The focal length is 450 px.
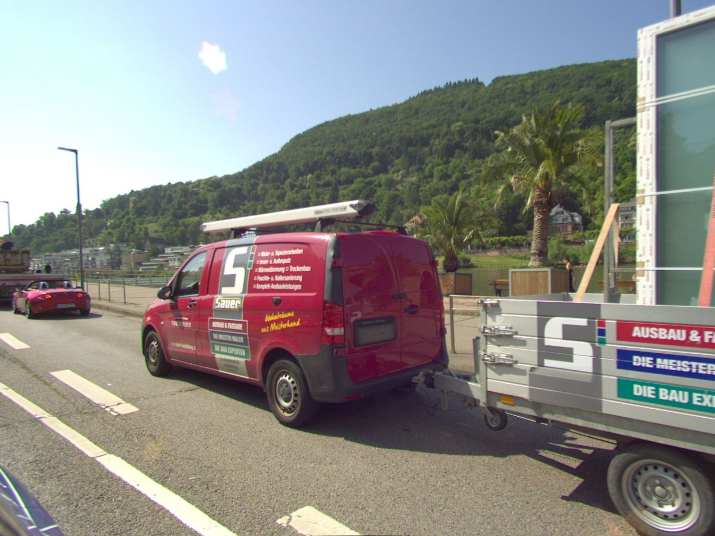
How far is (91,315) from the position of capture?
1559 centimetres

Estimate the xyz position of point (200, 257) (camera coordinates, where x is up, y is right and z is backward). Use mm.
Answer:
(128, -1996, -5719)

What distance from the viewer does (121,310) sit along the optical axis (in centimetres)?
1571

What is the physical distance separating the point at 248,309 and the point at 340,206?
146 cm

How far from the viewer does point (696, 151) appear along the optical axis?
2917 millimetres

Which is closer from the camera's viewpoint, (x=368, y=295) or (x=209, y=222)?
(x=368, y=295)

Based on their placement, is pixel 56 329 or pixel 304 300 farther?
pixel 56 329

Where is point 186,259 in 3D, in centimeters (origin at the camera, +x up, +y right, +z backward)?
(11, -218, -575)

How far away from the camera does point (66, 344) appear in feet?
30.6

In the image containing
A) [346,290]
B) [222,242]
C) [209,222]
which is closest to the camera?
[346,290]

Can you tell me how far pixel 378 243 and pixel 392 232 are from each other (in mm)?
254

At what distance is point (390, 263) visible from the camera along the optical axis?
13.1ft

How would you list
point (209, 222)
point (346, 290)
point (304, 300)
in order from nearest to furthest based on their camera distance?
point (346, 290) < point (304, 300) < point (209, 222)

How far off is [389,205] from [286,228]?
124 cm

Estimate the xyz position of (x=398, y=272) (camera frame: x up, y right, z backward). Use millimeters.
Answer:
(-38, 379, -4058)

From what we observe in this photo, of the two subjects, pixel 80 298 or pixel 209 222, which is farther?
pixel 80 298

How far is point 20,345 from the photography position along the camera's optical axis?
30.0ft

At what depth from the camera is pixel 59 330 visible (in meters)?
11.7

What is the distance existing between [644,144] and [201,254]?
4909mm

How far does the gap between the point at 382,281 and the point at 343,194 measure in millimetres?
827

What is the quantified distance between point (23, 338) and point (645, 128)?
1222 cm

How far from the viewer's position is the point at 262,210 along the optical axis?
5108mm

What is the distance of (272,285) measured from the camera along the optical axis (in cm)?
445
